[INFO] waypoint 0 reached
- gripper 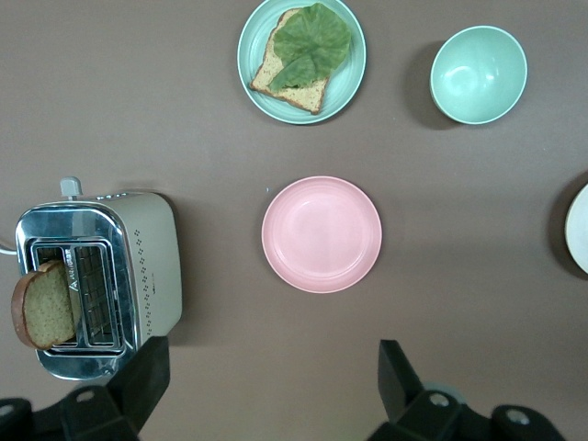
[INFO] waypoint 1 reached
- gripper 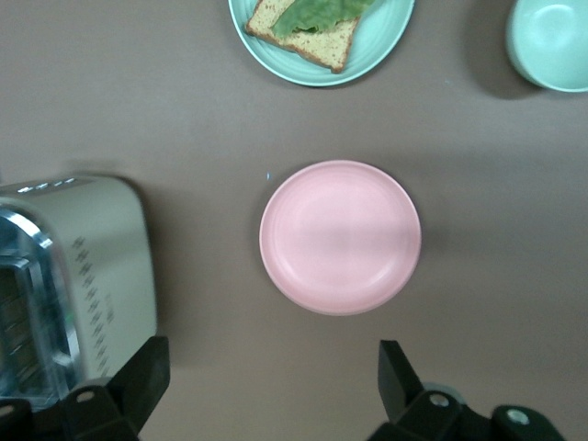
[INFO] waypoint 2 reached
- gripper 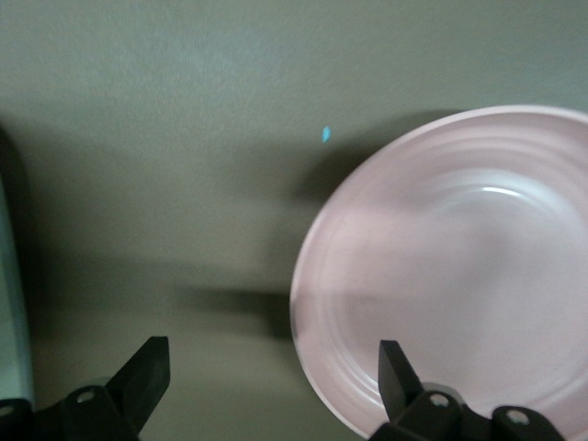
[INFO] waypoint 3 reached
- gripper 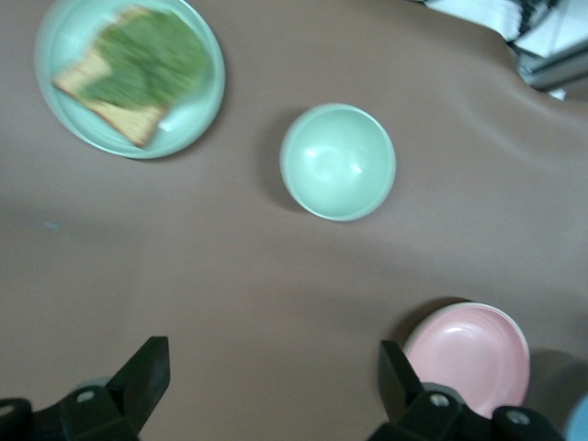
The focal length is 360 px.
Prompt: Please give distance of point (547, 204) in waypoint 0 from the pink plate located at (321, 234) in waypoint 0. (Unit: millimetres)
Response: 376 mm

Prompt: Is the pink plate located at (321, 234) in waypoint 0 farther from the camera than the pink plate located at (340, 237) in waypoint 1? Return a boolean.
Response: True

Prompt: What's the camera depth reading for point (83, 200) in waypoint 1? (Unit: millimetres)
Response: 363 mm

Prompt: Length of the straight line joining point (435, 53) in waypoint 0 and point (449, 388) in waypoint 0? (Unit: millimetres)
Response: 577 mm

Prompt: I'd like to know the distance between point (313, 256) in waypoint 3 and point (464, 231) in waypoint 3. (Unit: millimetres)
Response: 222 mm

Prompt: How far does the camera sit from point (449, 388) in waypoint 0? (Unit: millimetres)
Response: 644 mm

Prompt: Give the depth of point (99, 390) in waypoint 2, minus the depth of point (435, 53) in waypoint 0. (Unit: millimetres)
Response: -449 mm

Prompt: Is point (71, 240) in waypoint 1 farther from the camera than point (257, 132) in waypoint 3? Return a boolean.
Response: False

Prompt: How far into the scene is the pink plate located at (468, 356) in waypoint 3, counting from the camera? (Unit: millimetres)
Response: 507 mm

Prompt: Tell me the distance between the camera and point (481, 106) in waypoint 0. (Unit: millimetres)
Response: 548 mm

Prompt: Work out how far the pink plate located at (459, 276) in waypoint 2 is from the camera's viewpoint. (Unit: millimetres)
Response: 200 mm

